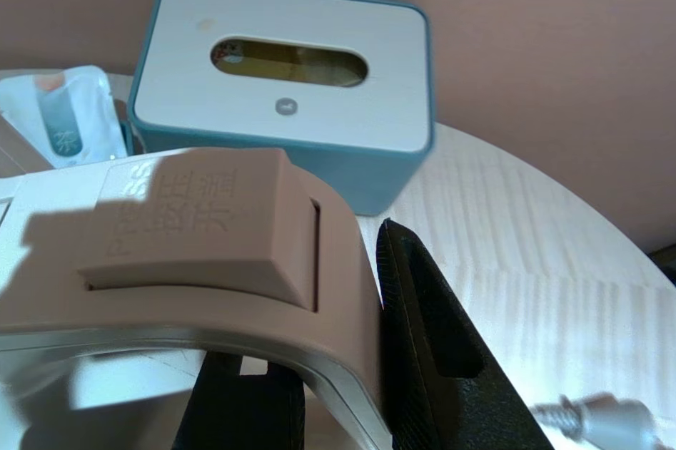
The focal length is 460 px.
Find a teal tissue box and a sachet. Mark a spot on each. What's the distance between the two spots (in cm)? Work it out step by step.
Teal tissue box: at (283, 85), depth ≈ 25.6 cm
Sachet: at (63, 121), depth ≈ 28.7 cm
Difference across the image ≈ 14.0 cm
Depth difference = 28.7 - 25.6 = 3.1 cm
Distance = √(difference across the image² + depth difference²) = √(14.0² + 3.1²) = 14.3 cm
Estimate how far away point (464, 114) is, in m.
0.384
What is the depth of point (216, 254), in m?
0.069
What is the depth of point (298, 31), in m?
0.267
